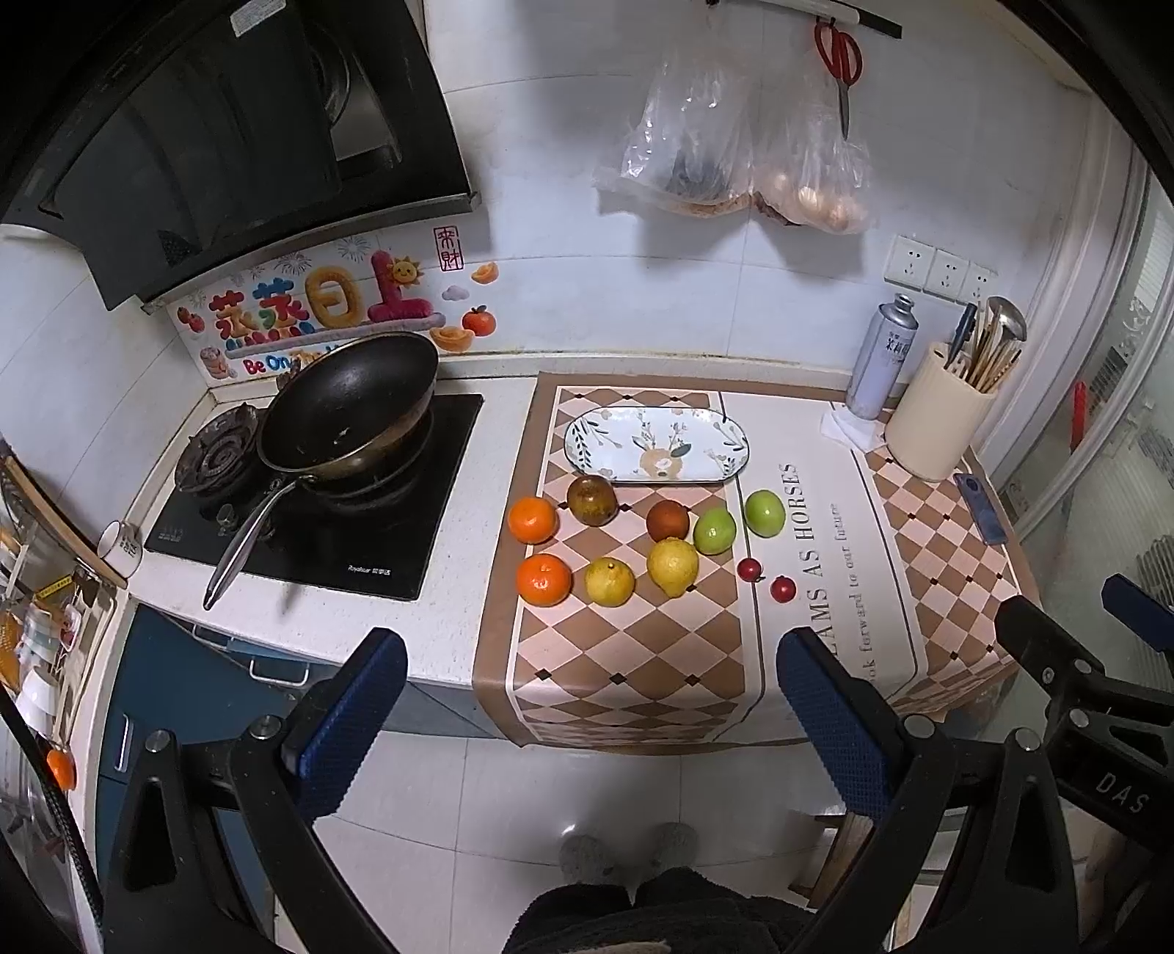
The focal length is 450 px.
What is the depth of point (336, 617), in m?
0.510
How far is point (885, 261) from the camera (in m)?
0.548
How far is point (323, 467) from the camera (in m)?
0.483
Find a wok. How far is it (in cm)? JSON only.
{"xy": [348, 409], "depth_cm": 66.6}
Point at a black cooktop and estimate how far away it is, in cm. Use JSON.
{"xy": [373, 551], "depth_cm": 56.8}
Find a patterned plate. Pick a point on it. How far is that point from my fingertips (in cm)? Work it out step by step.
Where the fingertips would meet: at (588, 614), depth: about 13.1 cm
Patterned plate: at (625, 445), depth: about 67.2 cm
Forward = object depth - fingertip depth = 67.2 - 13.1 = 54.1 cm
Right of the fingertips: about 5.4 cm
Down from the fingertips: about -11.2 cm
Straight-line distance = sqrt(forward^2 + right^2 + down^2) = sqrt(54.1^2 + 5.4^2 + (-11.2)^2) = 55.5 cm
